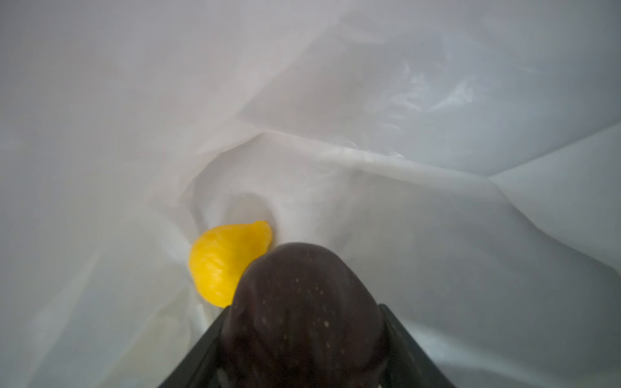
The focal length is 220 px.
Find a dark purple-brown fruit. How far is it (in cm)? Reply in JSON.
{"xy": [303, 288], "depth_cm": 6.9}
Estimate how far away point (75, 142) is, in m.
0.317
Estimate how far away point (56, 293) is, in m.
0.274
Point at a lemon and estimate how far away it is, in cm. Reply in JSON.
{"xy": [222, 262], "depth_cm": 14.1}
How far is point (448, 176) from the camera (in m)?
0.140
